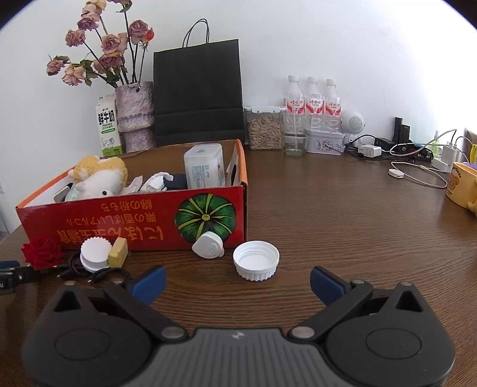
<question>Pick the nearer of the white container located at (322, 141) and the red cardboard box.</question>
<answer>The red cardboard box</answer>
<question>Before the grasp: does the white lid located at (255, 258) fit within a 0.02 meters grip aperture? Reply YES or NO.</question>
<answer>NO</answer>
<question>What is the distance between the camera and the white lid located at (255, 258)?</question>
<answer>~0.196 meters</answer>
